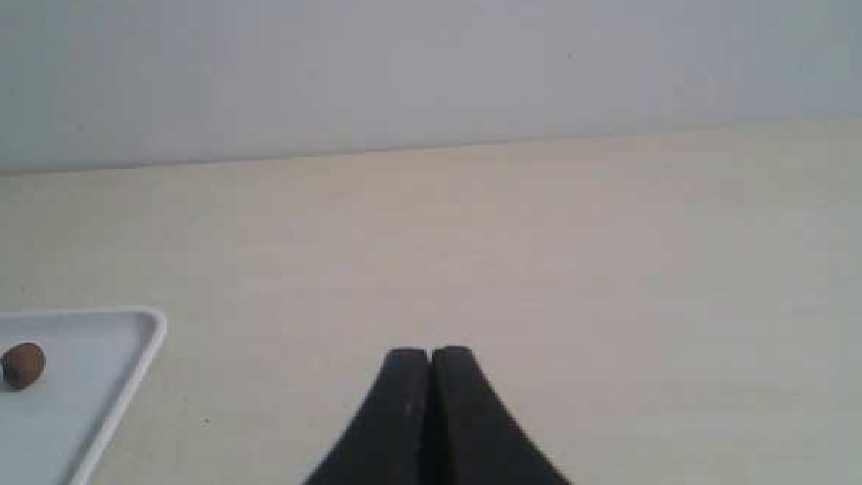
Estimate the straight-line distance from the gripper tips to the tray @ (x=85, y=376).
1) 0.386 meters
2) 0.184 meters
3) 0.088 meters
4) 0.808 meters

1

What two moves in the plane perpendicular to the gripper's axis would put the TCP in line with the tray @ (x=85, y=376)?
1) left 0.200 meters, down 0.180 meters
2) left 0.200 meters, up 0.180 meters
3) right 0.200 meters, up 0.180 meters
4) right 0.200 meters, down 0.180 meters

1

